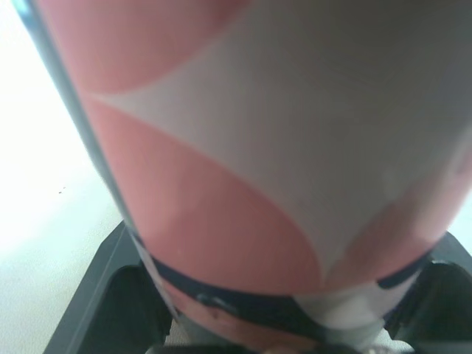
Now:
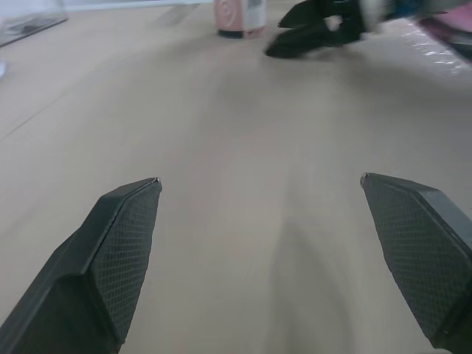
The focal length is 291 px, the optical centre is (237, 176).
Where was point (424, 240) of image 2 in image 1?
on the gripper
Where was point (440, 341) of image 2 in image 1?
on the gripper
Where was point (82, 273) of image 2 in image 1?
on the gripper
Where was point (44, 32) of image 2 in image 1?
out of view
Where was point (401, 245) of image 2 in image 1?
on the gripper
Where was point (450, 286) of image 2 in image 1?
on the gripper
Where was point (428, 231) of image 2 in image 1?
on the gripper
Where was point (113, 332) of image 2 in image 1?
on the gripper
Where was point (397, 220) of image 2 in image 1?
on the gripper
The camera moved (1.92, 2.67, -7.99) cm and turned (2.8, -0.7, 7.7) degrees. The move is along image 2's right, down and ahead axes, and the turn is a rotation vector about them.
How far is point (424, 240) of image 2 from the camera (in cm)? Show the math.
Same point in image 1: it moves with the camera, so can't triangulate
Depth by eye ~ 6.8 cm
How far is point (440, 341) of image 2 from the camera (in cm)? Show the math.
Same point in image 1: it moves with the camera, so can't triangulate
Depth by eye ~ 6.4 cm
